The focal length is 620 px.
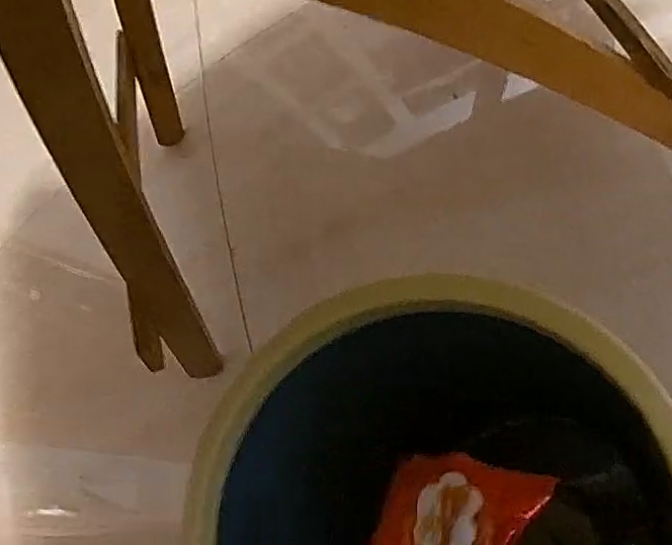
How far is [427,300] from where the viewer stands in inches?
9.96

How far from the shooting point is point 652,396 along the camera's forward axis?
0.194 m

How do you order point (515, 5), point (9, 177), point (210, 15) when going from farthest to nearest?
point (9, 177), point (210, 15), point (515, 5)

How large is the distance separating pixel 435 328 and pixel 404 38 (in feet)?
1.534

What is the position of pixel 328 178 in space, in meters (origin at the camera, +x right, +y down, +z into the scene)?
(-0.009, -0.096, 0.624)

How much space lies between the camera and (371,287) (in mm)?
262

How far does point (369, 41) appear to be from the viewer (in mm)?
668

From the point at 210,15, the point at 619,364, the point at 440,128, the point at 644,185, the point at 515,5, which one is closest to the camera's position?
the point at 619,364

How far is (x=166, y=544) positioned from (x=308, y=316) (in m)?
0.448

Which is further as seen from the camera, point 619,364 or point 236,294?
point 236,294

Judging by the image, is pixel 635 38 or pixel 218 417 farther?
pixel 635 38

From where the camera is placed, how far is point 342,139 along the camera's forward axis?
63.3 centimetres

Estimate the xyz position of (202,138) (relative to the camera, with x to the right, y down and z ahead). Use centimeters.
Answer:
(-16.6, -17.0, 74.5)

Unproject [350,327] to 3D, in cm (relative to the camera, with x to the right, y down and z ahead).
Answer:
(0.6, 2.4, 26.7)

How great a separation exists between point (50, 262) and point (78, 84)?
2.206 feet

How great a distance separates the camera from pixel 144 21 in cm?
60.1

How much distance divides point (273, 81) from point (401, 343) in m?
0.518

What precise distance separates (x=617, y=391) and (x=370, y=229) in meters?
0.381

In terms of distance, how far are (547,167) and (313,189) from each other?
0.233 metres

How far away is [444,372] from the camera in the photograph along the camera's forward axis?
0.329m

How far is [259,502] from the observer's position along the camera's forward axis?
0.985 feet

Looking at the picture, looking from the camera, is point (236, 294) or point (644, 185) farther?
point (236, 294)

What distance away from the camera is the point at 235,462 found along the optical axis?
283mm
